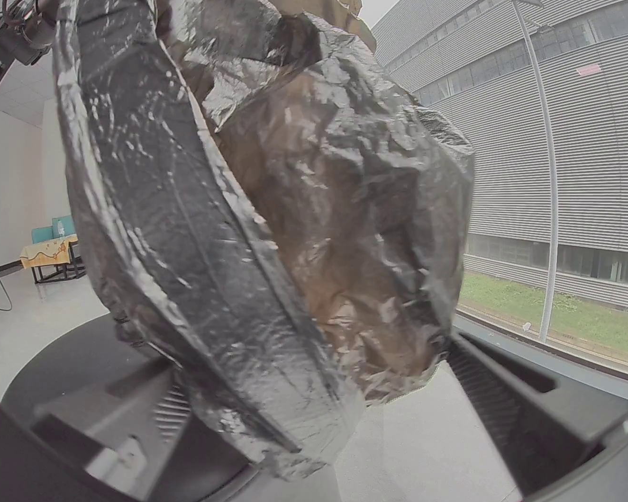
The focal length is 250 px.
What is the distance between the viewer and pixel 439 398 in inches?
22.37

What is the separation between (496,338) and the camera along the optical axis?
0.631 m

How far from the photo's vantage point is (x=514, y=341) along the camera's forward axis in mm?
599

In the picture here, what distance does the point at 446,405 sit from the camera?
54.2 centimetres

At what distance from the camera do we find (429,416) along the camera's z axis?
0.524m
